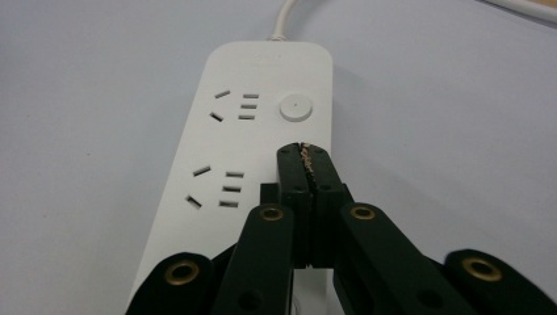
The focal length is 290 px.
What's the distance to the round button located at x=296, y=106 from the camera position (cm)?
I'd estimate 12.9 cm.
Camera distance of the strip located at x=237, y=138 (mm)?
That's 125 mm.
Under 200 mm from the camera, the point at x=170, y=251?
yes
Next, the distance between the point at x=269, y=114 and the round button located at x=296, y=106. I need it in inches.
Around 0.5 in.
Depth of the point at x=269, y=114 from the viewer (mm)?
Roughly 130 mm from the viewpoint.
